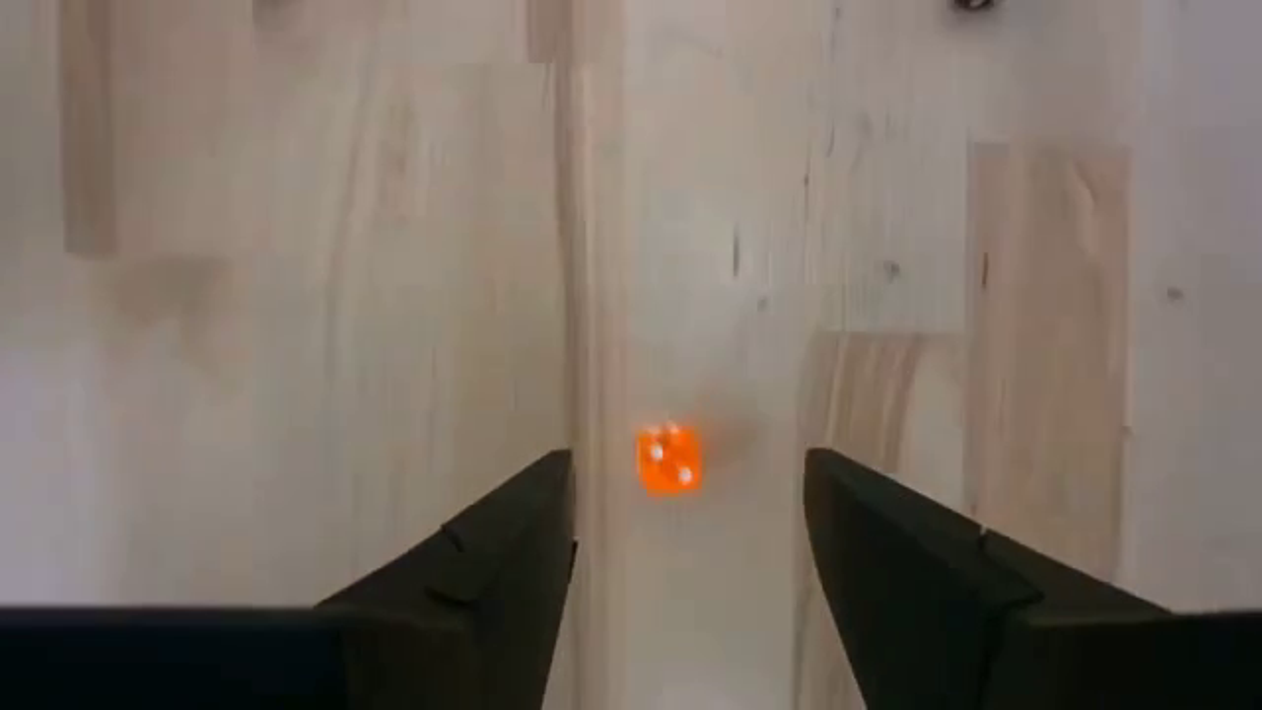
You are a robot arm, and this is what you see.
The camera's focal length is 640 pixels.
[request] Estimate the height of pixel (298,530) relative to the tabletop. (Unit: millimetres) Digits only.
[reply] 0
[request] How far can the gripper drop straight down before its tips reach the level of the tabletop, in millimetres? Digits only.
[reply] 47
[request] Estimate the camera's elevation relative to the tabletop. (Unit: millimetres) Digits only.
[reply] 156
